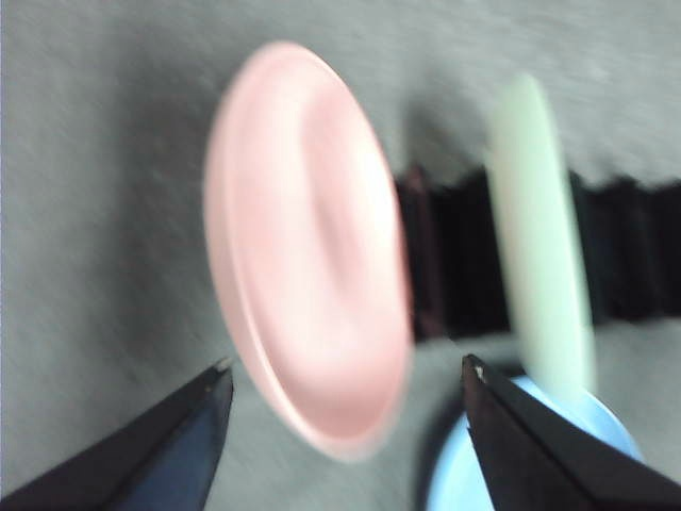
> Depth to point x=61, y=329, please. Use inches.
Approximately 11.0 inches.
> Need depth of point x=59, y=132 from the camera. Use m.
Approximately 0.300 metres.
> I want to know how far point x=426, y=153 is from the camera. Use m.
Approximately 0.398 metres.
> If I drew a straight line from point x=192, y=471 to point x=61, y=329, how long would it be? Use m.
Approximately 0.227 metres.
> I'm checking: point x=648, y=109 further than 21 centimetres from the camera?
Yep.
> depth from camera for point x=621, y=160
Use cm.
Approximately 48.3 centimetres.
